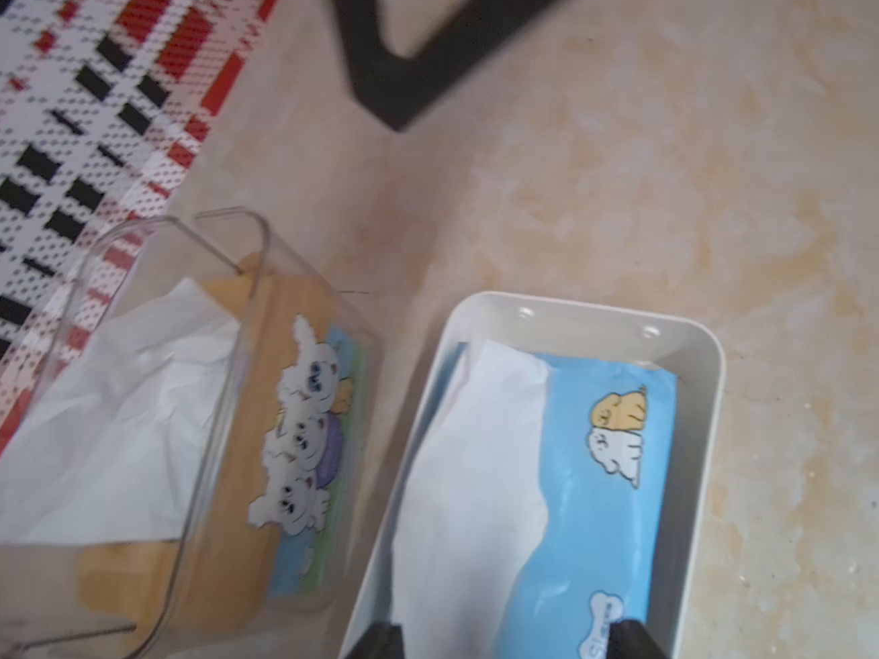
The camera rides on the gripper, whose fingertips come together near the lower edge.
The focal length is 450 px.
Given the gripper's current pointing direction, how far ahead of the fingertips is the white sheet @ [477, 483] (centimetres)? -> Approx. 8.1cm.
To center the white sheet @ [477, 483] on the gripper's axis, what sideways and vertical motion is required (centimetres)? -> 0.9cm to the left and 2.2cm down.
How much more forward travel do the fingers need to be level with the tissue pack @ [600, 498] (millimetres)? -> Approx. 76mm.
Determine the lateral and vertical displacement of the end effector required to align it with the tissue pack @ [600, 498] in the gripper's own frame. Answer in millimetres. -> 39mm to the right and 24mm down.
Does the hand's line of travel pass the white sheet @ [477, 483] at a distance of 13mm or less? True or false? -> False.
